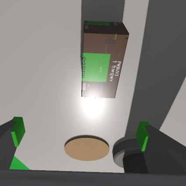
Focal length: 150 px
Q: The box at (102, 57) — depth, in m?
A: ~0.139 m
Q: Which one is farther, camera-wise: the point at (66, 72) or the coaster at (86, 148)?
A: The coaster at (86, 148)
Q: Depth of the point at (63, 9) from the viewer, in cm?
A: ~14.2 cm
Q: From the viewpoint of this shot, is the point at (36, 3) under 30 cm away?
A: Yes
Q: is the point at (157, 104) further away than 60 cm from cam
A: No
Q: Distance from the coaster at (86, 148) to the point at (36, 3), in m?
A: ~0.259 m
